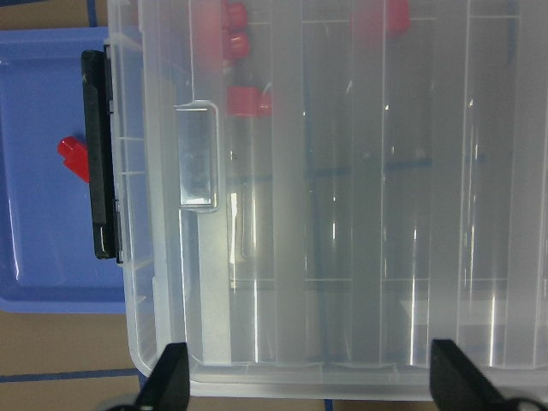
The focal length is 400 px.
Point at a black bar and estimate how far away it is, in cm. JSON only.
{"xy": [97, 154], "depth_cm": 32.7}
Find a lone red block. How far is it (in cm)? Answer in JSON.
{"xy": [75, 156], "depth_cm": 44.6}
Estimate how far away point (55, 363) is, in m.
0.510
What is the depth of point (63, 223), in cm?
48.7
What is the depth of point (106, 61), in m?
0.304
